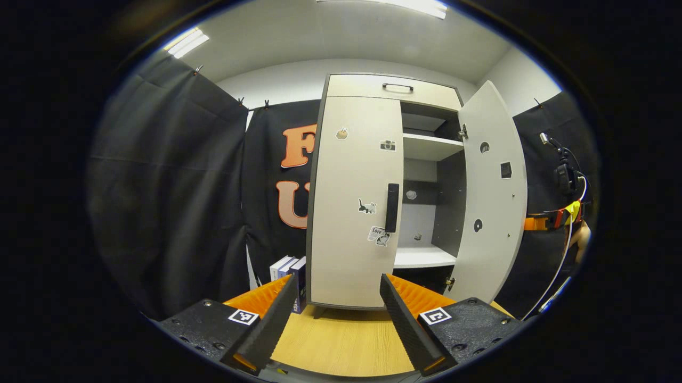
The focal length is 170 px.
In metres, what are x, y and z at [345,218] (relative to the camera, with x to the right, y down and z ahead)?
(0.016, 0.077, 0.471)

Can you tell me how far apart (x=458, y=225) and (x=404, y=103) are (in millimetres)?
527

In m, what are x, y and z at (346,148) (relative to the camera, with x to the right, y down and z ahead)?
(0.018, -0.154, 0.479)

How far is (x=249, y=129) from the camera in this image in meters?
1.048

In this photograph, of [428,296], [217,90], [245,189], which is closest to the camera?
[428,296]

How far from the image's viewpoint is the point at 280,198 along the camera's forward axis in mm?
1028

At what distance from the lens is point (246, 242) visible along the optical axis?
3.329 ft

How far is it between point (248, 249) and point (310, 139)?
0.950 m

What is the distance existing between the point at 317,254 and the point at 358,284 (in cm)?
17.1

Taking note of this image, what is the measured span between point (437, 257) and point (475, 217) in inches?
9.07

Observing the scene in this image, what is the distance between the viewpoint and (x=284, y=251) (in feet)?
3.475

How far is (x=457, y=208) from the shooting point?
1.689ft

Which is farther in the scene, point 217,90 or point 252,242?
point 252,242

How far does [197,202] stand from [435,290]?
1213 millimetres

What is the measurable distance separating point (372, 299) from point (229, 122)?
129.5 cm

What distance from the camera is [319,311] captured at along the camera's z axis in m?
0.514

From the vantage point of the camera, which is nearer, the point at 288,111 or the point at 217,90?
the point at 217,90

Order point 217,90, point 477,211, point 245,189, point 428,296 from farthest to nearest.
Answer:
point 245,189 → point 217,90 → point 477,211 → point 428,296

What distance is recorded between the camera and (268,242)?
107.2 cm

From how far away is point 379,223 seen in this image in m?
0.458

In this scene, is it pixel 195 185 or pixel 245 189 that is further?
pixel 245 189

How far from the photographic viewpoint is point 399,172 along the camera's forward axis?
45.5 cm

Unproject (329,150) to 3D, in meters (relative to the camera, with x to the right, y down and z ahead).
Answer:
(-0.032, -0.148, 0.485)
